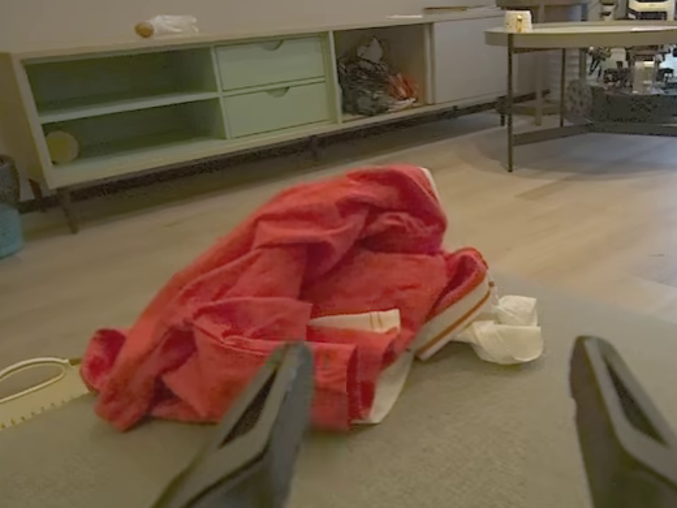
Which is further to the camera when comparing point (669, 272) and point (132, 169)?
point (132, 169)

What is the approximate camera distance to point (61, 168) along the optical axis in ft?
6.296

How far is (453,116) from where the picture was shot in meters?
3.004

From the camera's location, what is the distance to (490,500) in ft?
0.930

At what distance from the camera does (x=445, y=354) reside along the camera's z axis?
1.323 feet

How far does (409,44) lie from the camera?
2.468 metres

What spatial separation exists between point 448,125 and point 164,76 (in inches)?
50.29

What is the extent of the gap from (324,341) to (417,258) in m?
0.083

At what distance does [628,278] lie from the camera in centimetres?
127.6

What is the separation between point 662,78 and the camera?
2494 millimetres

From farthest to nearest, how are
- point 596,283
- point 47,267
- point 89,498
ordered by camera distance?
point 47,267 → point 596,283 → point 89,498

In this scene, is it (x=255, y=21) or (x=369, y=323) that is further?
(x=255, y=21)

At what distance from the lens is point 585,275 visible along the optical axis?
1.314 m

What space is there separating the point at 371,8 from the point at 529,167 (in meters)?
0.961

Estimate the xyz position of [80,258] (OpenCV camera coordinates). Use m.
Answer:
(-0.657, 0.013, 1.771)

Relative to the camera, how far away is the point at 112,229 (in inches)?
77.71

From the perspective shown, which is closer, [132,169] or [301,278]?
[301,278]

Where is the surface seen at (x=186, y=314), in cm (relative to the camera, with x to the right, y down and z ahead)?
(-8.0, 3.3, 36.1)

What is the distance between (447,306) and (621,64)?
8.373ft

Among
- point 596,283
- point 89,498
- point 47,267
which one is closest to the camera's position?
point 89,498

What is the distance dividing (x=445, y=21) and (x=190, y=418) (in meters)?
2.286

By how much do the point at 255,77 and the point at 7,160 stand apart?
0.751m

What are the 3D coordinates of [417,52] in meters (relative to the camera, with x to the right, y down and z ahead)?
(0.303, -0.766, 2.445)
